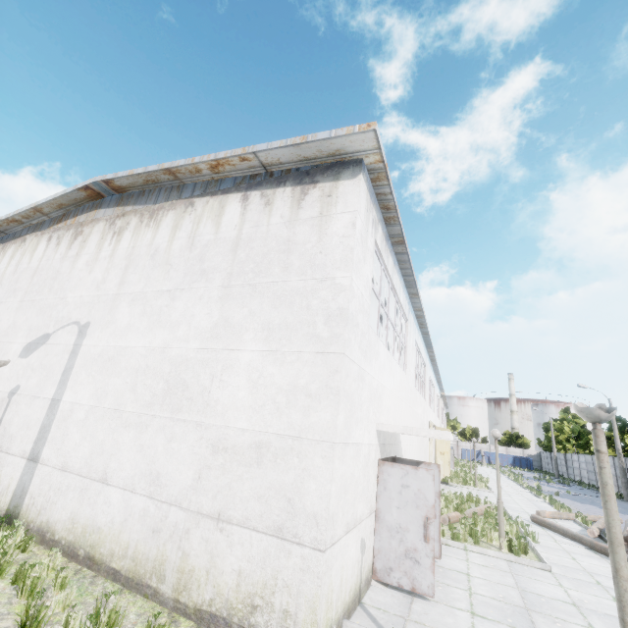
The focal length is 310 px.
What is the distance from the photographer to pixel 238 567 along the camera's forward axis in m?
4.46

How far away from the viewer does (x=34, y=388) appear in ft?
25.9

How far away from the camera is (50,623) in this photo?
4043mm

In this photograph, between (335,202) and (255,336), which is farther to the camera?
(335,202)

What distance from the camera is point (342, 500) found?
4.82 meters

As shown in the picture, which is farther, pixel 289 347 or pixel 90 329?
pixel 90 329

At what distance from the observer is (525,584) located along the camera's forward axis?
7.27 meters

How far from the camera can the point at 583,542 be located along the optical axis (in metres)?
11.2

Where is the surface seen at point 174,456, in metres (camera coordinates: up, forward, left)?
(-2.52, 5.55, 2.47)

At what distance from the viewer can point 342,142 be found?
6098mm

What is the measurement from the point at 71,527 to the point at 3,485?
8.86 ft

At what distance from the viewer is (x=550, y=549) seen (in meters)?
10.2

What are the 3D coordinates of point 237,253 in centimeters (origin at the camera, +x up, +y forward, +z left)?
(130, 675, 164)

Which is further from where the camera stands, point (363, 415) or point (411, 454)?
point (411, 454)

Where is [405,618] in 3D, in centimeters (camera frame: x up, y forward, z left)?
(-508, 523, -153)

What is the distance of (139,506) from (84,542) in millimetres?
1338

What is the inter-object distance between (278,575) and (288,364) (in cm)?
287

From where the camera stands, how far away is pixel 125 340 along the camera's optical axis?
718 centimetres

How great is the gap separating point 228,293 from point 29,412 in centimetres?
597

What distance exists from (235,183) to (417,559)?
9.00 metres

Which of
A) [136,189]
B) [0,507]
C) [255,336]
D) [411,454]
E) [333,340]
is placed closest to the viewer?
[333,340]

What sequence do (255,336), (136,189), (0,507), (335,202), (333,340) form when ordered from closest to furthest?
1. (333,340)
2. (255,336)
3. (335,202)
4. (0,507)
5. (136,189)

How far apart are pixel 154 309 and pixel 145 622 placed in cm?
536
